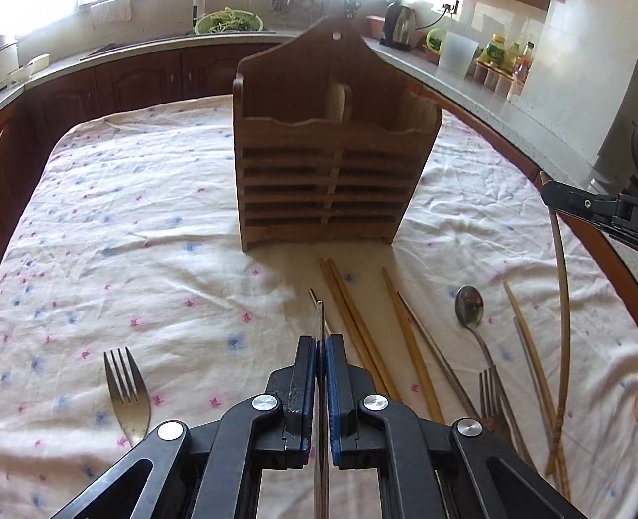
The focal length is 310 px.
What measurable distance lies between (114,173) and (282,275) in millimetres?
265

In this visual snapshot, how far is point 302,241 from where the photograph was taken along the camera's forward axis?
26.7 cm

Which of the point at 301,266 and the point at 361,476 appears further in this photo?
the point at 301,266

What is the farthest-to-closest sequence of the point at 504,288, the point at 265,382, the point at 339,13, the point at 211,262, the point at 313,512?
the point at 339,13
the point at 504,288
the point at 211,262
the point at 265,382
the point at 313,512

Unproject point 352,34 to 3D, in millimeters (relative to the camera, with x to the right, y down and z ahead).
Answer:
(27, -176, 191)

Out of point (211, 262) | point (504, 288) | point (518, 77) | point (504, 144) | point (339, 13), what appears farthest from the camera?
point (339, 13)

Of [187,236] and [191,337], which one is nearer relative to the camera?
[191,337]

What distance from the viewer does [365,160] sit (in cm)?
21.1

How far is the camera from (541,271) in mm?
294

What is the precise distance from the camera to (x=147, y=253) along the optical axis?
23.3 cm

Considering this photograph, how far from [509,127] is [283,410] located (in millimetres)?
699

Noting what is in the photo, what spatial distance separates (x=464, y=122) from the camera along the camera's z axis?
25.67 inches

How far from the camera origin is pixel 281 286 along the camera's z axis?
23.3 cm

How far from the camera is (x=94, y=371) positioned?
0.519 feet

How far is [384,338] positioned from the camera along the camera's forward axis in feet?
0.706

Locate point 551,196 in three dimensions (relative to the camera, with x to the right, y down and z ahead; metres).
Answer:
(0.163, -0.045, 0.166)

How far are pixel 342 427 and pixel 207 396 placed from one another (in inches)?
5.25

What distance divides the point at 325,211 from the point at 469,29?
1.504 m

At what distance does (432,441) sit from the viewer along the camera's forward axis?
0.196 ft

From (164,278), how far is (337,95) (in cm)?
18.8

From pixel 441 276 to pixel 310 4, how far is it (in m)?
1.515

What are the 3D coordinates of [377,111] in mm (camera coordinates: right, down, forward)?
(49, -124, 231)
